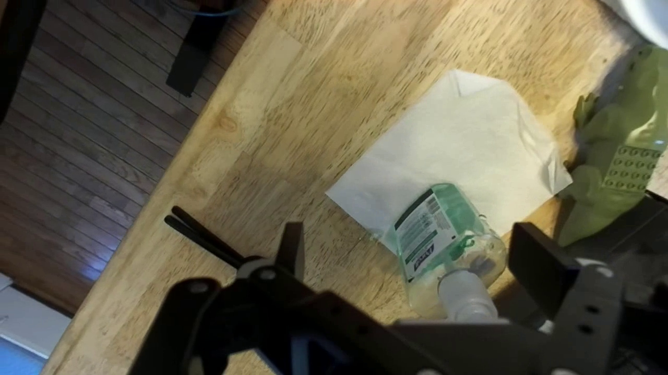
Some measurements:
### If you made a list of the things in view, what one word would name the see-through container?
Bottle

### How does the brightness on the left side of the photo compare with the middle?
The left side is mostly darker, while the middle is brightly lit.

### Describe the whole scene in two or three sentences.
A light wooden tabletop holds a white napkin, a clear bottle with a label, and a green bumpy toy near the right edge. Black gripper parts reach in from the bottom, and a dark plank floor shows beyond the table on the left.

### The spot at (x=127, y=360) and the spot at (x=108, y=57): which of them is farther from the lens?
the spot at (x=108, y=57)

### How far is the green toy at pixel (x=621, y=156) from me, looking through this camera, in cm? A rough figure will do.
27 cm

